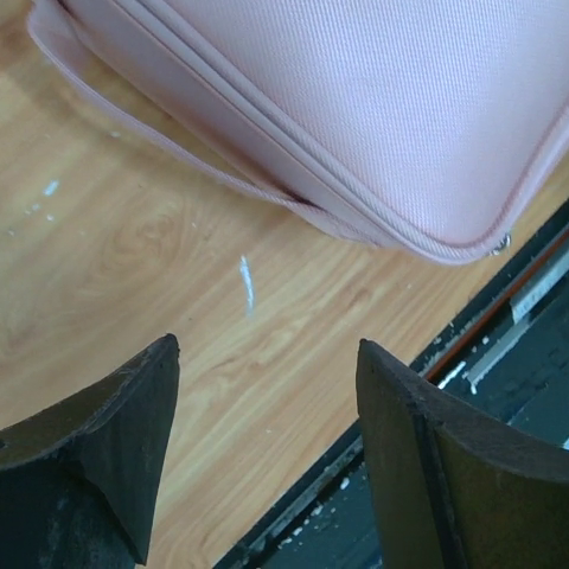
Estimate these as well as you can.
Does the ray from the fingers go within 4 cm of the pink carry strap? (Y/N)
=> N
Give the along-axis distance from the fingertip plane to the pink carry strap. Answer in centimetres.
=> 14.1
